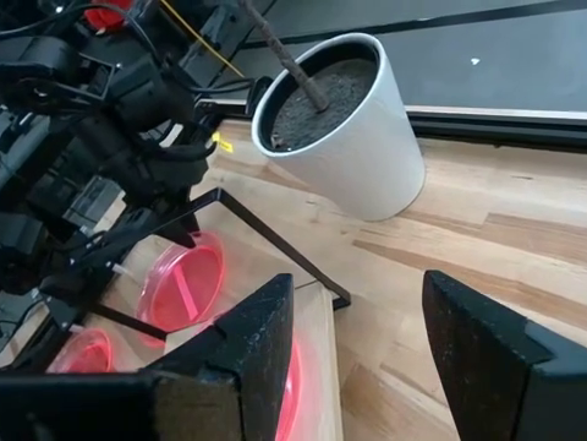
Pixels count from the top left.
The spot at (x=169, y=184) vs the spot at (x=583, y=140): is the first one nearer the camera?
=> No.
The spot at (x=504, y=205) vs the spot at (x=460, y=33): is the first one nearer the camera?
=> Yes.
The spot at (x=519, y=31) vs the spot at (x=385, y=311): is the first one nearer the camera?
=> No.
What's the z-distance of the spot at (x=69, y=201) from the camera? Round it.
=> 137 in.
